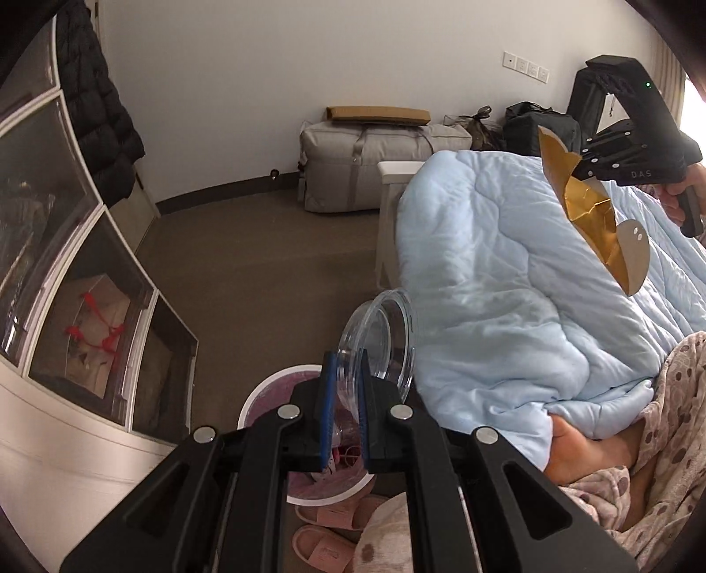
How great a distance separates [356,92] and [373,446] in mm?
1313

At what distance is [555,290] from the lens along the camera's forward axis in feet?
1.024

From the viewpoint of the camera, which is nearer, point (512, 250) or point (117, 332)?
point (512, 250)

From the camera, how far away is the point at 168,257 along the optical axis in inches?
41.58

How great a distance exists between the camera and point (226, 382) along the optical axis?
73.9 centimetres

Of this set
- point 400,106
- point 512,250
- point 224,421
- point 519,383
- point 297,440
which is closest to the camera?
point 297,440

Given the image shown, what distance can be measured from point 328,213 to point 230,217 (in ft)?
1.615

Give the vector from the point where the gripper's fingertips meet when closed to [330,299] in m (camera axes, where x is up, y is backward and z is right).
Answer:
(0.021, -0.791, -0.062)

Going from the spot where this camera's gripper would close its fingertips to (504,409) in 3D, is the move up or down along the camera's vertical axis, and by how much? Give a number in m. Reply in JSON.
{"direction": "down", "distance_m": 0.083}

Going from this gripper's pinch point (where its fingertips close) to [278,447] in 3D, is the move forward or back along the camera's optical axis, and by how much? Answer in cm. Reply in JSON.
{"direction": "back", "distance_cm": 7.1}

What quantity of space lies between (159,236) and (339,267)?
0.993 meters

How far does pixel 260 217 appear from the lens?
1201 mm

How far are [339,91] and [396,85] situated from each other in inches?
10.48

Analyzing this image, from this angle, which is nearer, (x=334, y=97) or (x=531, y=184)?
(x=531, y=184)

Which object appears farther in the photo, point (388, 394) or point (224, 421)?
point (224, 421)

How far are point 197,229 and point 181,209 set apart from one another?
0.294 m

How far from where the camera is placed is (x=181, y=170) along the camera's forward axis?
111.1 centimetres

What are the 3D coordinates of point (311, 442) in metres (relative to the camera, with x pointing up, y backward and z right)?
(-0.040, -0.066, -0.010)

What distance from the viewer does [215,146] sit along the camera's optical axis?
1.065 meters

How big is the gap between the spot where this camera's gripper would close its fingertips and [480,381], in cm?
20.5

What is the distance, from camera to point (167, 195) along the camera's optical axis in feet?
3.962

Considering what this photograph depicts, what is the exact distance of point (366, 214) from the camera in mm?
1194

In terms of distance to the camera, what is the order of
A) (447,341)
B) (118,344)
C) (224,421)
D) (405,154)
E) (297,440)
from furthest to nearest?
(405,154) > (224,421) > (118,344) > (447,341) > (297,440)

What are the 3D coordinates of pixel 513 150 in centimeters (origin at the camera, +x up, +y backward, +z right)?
(74.0, -105.4, 84.2)

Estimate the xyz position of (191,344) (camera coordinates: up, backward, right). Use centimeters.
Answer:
(-16.4, -78.1, -52.1)

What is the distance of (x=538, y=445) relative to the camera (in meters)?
0.189
